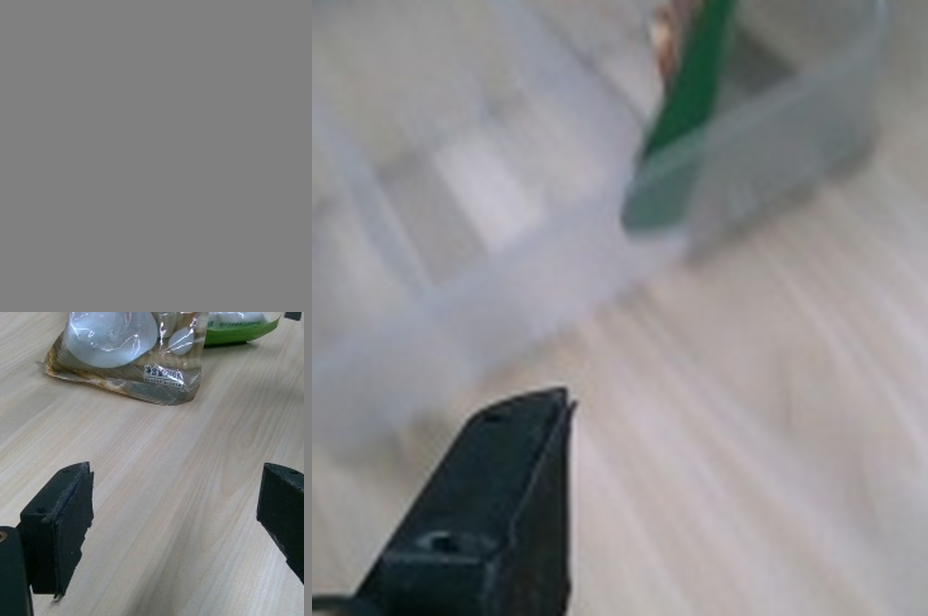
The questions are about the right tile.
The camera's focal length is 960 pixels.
How far into the scene is the bin located at x=415, y=151, counting from the camera?
0.389 m
What distance separates the point at x=662, y=499 from the camera?
0.264 m
In the actual world, the point at x=701, y=542 is how far from the bin located at x=415, y=151?
0.210 m
